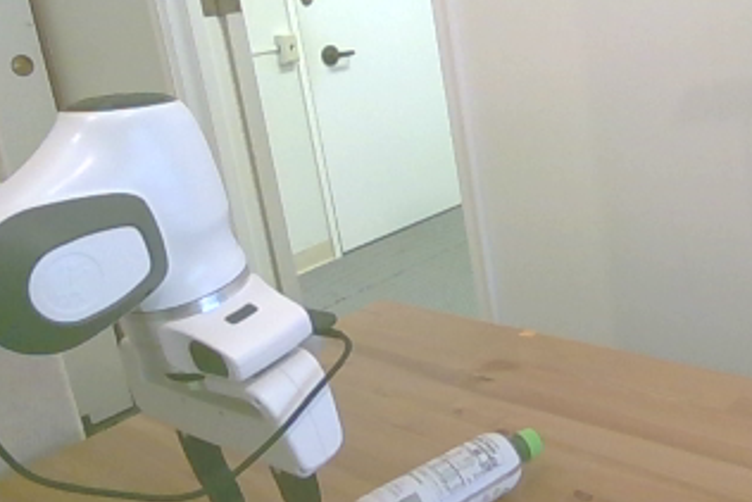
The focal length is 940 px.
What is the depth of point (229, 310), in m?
0.610
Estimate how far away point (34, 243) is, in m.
0.506
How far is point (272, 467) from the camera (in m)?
0.643
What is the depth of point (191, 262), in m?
0.597
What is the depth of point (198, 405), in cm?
65.7
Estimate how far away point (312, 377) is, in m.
0.609
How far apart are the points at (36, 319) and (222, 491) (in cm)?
26.4
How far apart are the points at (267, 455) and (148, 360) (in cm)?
10.0
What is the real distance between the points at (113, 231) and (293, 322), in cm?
12.8
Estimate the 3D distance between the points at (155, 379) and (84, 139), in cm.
21.5
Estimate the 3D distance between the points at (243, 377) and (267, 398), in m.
0.020
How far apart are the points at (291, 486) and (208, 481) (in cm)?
10.7
